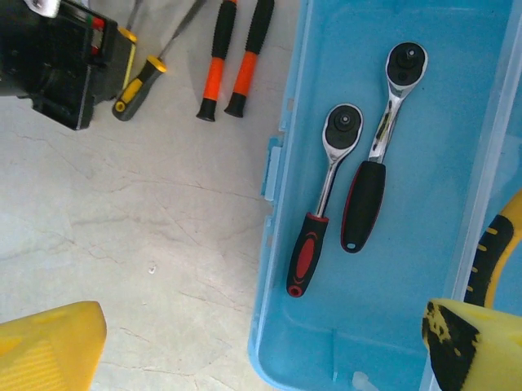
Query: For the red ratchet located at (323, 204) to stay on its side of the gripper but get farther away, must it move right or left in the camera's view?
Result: right
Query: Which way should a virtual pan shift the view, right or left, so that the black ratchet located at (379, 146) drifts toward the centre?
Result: right
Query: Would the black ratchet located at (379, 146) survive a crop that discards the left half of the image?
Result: yes
